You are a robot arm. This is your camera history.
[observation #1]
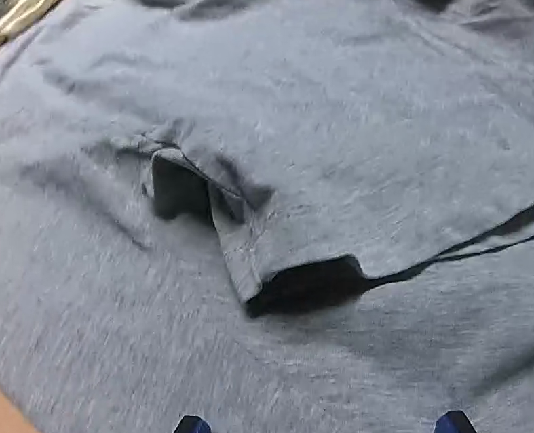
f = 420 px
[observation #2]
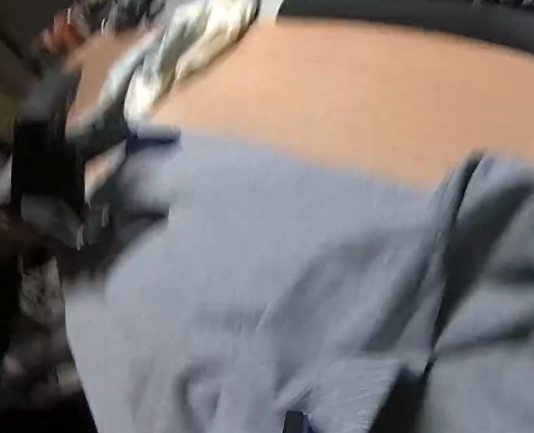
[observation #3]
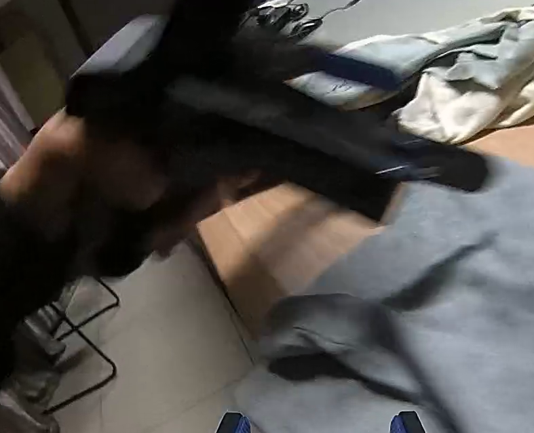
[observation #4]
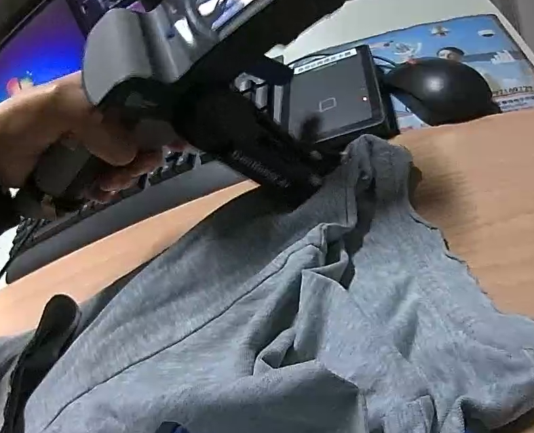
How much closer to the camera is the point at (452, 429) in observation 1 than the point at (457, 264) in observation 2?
5.5 cm

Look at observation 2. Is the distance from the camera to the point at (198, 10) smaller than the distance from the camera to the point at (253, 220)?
no

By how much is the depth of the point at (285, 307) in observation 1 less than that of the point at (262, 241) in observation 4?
9.6 cm

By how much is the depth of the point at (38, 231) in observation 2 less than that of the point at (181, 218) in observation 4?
4.9 cm

